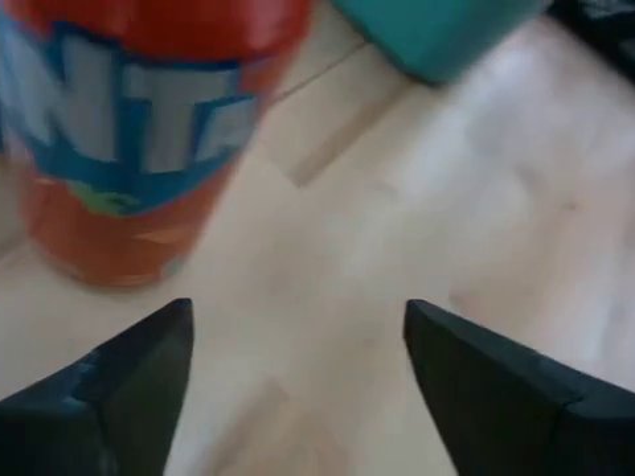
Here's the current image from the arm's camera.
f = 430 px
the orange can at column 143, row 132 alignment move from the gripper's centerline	1.3 in to the left / 1.8 in up
